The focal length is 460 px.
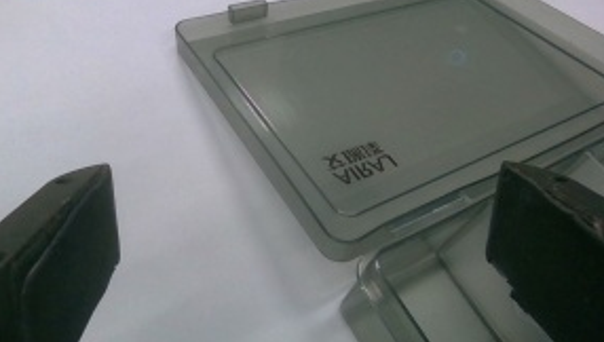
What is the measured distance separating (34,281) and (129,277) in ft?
0.300

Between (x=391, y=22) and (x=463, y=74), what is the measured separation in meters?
0.049

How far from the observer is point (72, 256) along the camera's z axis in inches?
2.95

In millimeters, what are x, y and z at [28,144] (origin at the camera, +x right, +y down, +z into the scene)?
(-106, -10, 168)

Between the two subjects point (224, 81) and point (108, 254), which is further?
point (224, 81)

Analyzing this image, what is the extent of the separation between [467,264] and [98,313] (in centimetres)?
12.6

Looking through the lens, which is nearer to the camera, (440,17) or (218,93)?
(218,93)

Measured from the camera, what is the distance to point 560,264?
0.249 feet

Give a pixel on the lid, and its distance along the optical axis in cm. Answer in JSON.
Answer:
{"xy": [423, 85], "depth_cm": 23.6}

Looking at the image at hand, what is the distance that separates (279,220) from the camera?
0.176 meters

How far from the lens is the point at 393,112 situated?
0.724 feet

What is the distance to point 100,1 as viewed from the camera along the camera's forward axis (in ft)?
0.724

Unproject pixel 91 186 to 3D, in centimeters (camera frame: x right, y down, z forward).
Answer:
(-4.0, 0.3, 8.3)

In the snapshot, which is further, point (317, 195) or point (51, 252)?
point (317, 195)

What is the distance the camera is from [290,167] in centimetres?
19.0

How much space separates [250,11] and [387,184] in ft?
0.366

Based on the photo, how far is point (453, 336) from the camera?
0.164 metres

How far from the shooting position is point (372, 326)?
14.4cm
